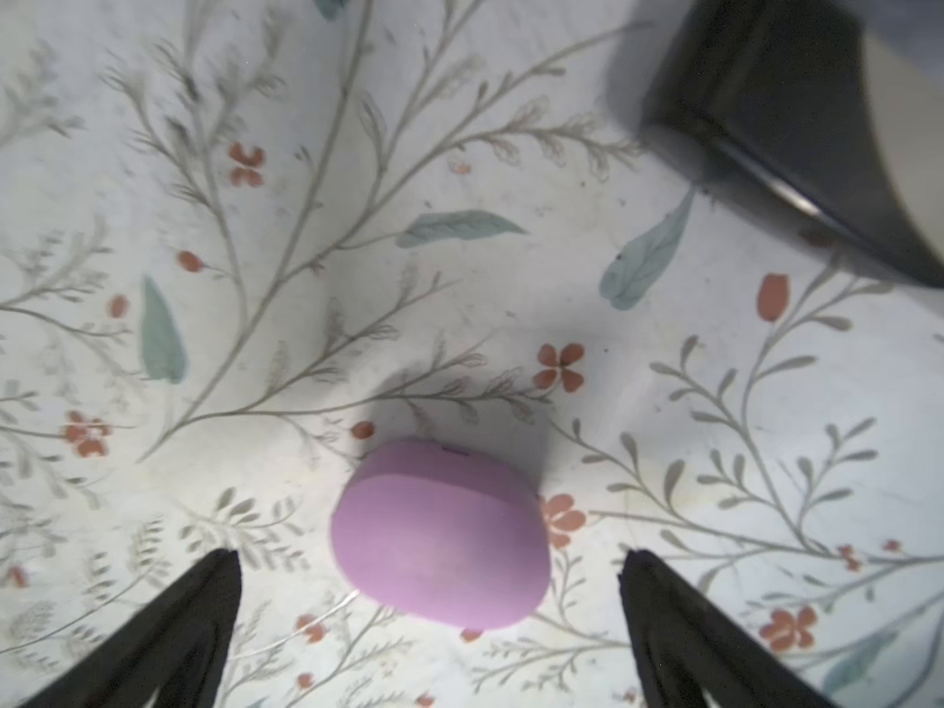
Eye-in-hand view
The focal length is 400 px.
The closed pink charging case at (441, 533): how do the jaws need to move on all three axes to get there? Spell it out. right: zero centimetres, up: zero centimetres, forward: one centimetre
